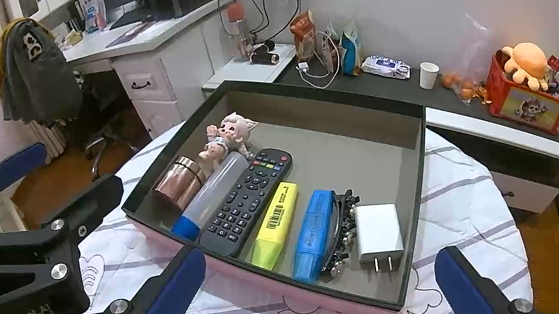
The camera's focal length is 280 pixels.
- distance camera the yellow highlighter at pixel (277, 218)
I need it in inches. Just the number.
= 10.4
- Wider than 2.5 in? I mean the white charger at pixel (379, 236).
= no
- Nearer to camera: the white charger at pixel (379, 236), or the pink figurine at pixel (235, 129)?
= white charger
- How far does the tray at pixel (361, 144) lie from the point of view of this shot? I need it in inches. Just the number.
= 13.6
